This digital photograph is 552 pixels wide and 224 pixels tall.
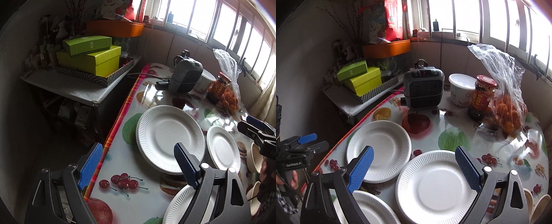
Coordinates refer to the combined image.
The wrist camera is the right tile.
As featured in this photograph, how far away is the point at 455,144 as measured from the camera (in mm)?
253

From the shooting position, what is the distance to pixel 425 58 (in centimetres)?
55.7

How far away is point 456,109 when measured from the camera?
34.8 centimetres

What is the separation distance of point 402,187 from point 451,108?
28.7cm

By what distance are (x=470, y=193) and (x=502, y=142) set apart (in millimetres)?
184

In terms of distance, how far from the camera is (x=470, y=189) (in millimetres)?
162

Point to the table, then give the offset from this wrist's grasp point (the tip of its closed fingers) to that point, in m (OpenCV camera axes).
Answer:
(474, 120), offset (0.196, -0.026, 0.175)

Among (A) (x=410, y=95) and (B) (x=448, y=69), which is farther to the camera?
(B) (x=448, y=69)

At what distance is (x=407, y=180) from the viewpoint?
18.3 cm

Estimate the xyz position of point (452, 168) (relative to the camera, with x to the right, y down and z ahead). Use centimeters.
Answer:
(8.5, 11.5, 20.6)

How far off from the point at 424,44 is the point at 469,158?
62.3cm

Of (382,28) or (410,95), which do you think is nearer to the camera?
(410,95)

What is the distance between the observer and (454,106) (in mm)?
359

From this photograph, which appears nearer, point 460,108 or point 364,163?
point 364,163

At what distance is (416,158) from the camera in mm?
215

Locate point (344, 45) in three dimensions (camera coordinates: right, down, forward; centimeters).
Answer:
(-59.9, -62.2, 60.9)

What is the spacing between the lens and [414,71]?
0.265 meters

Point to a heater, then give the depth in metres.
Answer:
(423, 86), 0.283 metres

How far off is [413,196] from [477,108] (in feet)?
0.944
